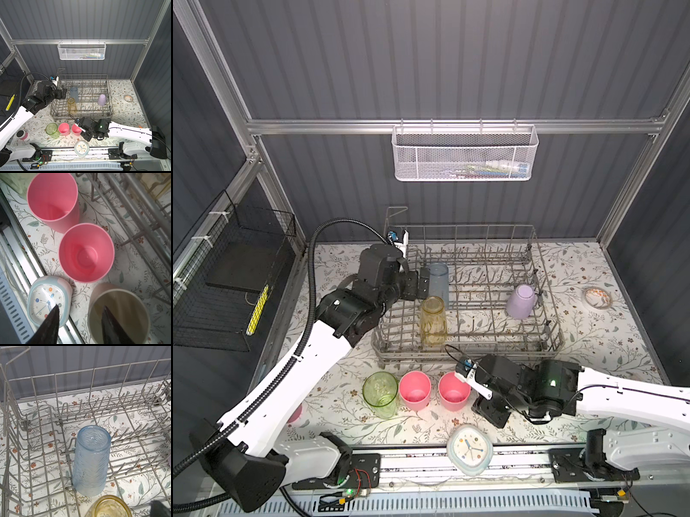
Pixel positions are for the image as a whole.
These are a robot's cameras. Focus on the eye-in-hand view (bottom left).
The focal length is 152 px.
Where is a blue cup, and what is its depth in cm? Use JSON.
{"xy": [92, 461], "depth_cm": 28.2}
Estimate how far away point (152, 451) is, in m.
0.472
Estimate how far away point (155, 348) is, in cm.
56.8
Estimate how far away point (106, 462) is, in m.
0.302
